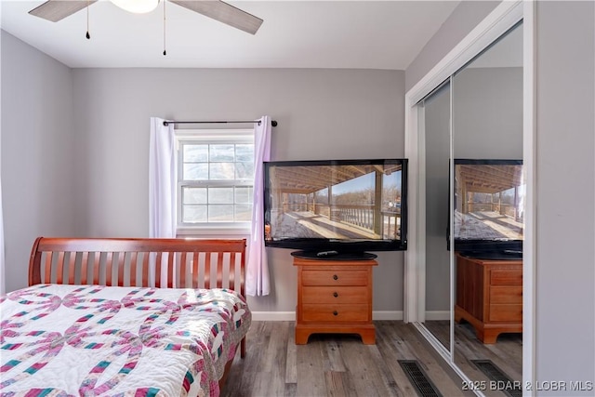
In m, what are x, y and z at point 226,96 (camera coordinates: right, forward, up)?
(-0.74, 2.86, 1.06)

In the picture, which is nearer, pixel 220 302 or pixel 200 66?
pixel 220 302

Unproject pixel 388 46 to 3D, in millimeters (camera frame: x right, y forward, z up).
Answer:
(791, 2408, 1330)

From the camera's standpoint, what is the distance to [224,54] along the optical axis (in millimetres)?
2574

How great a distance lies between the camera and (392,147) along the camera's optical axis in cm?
285

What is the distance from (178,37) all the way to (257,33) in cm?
68

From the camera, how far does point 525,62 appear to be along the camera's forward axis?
1.23 metres

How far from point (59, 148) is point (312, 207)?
256 cm

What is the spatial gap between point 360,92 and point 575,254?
2.26 metres

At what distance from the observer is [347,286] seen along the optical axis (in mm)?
2404

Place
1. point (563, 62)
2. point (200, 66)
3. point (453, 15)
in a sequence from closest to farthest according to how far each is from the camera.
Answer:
point (563, 62) → point (453, 15) → point (200, 66)

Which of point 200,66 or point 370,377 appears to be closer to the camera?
point 370,377

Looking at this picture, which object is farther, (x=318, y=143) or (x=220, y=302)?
(x=318, y=143)

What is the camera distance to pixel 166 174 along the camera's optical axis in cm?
279

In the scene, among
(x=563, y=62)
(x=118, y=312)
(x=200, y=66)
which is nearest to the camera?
(x=563, y=62)

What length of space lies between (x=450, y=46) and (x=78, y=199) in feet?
12.1

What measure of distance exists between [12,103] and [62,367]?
2384 mm

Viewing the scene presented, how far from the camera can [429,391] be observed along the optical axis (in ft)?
5.92

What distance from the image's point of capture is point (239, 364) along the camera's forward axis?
2.09m

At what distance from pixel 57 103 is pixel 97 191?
0.92 metres

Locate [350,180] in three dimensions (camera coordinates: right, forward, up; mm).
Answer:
(475, 2494, 160)

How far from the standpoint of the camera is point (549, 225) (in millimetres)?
1137

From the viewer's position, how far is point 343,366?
81.5 inches
